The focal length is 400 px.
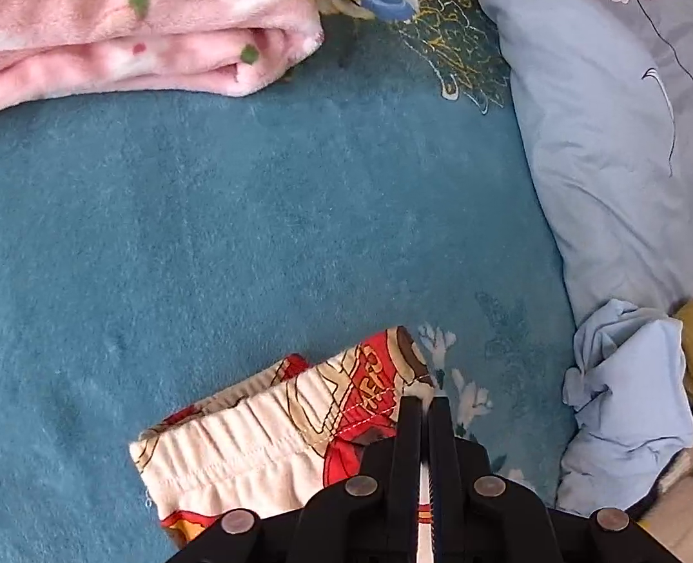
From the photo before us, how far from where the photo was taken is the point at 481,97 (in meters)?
0.349

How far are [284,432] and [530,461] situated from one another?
24.7 centimetres

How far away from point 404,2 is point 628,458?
505 millimetres

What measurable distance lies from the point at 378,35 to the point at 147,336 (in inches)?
11.47

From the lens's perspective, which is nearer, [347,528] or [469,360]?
[347,528]

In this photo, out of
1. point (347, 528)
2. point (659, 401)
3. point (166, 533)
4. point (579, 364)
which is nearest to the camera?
point (347, 528)

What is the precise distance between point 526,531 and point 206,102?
0.249 metres

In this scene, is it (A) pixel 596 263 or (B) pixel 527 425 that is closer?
(B) pixel 527 425

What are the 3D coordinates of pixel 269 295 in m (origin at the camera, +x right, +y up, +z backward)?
(-0.042, -0.007, -0.214)

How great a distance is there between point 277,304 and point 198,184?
8.0cm

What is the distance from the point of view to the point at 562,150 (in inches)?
13.16

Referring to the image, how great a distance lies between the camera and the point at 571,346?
1.143 ft

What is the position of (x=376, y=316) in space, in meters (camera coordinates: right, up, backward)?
(0.019, -0.022, -0.246)

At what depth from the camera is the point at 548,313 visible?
33.7 cm

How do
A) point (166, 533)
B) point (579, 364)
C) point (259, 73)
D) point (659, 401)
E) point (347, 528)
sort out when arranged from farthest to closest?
point (579, 364) > point (659, 401) > point (259, 73) > point (166, 533) > point (347, 528)

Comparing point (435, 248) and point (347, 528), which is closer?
point (347, 528)

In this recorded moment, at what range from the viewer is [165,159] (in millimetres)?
197

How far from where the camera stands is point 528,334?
1.039 feet

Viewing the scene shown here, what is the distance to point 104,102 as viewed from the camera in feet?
0.591

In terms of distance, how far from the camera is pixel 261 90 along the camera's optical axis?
0.233 metres

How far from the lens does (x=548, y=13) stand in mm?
308

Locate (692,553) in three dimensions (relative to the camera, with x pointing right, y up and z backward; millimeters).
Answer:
(366, -304, -230)

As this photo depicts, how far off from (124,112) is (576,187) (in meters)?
0.383
